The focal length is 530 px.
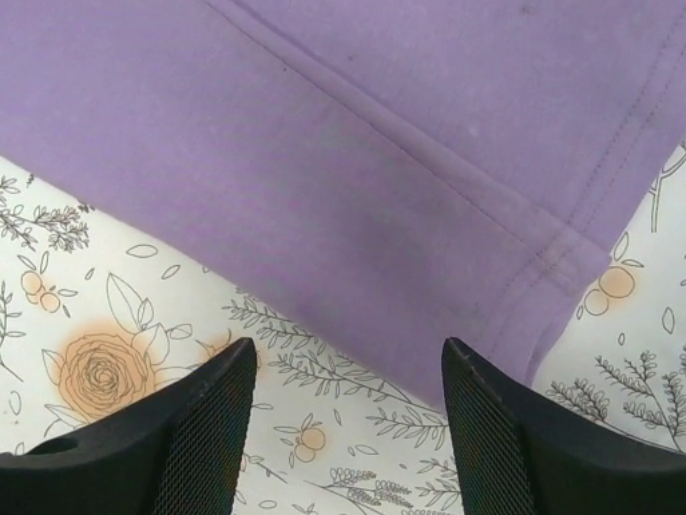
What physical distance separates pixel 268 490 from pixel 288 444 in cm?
2.4

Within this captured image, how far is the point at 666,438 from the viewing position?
7.69 inches

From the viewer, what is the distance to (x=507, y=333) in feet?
0.640

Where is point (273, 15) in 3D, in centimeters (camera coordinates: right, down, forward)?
(-2.4, -8.3, 18.4)

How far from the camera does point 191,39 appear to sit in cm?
18.8

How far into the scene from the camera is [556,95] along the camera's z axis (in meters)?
0.179

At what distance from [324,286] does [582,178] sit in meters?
0.100

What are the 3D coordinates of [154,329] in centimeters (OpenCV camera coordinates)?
(-7.5, 2.9, 20.9)

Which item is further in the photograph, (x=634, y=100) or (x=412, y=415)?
(x=412, y=415)

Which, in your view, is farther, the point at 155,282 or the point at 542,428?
the point at 155,282

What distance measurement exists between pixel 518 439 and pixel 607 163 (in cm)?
13.5

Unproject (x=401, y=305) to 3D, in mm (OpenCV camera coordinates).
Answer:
(22, 18, 197)

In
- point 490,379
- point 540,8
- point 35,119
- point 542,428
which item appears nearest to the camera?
point 542,428

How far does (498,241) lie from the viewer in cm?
19.0

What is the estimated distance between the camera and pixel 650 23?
0.173 m

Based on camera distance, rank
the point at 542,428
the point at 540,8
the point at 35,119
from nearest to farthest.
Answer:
the point at 542,428 < the point at 540,8 < the point at 35,119

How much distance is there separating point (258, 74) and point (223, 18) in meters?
0.022

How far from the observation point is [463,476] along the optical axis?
11.8 cm

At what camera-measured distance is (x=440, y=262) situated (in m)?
0.193

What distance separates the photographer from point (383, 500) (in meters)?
0.212

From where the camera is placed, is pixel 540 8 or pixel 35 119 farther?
pixel 35 119

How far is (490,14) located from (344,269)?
0.330ft

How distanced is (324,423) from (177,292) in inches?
3.07
